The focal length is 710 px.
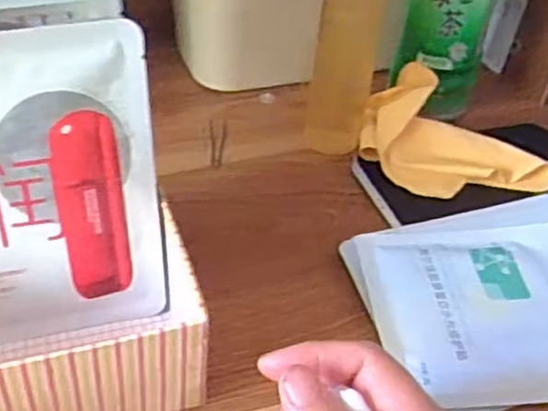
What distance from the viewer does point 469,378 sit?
38.3 cm

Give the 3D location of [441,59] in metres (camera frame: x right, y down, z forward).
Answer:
(0.120, -0.105, 0.539)

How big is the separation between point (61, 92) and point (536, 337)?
0.287 m

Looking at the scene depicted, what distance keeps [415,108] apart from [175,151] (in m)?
0.175

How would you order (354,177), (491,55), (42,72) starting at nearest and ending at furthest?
(42,72)
(354,177)
(491,55)

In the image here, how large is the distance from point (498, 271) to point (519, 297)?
2.0cm

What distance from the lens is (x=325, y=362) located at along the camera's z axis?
299 mm

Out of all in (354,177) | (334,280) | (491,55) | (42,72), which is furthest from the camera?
(491,55)

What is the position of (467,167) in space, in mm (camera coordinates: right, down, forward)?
(130, -25, 503)

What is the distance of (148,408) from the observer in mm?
342

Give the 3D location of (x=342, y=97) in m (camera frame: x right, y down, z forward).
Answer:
(0.048, -0.077, 0.525)

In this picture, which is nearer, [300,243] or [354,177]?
[300,243]

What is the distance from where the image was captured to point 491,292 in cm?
42.0

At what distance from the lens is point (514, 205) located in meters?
0.482

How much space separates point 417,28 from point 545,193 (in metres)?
0.149

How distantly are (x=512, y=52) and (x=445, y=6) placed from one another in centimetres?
13.2

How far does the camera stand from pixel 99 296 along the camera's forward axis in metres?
0.381

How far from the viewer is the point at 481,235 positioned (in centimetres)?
45.6

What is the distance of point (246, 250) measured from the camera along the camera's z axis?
0.446m

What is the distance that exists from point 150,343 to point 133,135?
0.106 meters

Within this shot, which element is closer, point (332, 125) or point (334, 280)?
point (334, 280)

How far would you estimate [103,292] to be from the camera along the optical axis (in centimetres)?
38.1

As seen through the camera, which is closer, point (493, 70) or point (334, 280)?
point (334, 280)
